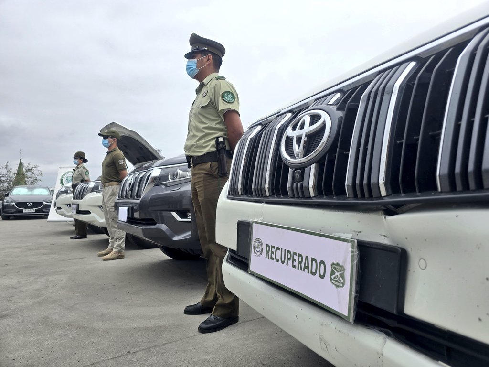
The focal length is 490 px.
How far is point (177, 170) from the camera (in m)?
4.102
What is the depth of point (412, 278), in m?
1.751
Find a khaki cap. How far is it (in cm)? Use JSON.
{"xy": [204, 46], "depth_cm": 345.3}
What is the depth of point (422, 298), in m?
1.722
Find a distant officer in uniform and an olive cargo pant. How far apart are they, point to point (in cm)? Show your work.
Distant officer in uniform: at (210, 170), depth ≈ 319.3 cm
Olive cargo pant: at (207, 237), depth ≈ 321.6 cm
Gap across the image ≈ 43.5 cm
Depth gap = 321.6 - 319.3 = 2.3 cm
Total distance = √(gap across the image² + depth gap²) = √(43.5² + 2.3²) = 43.6 cm
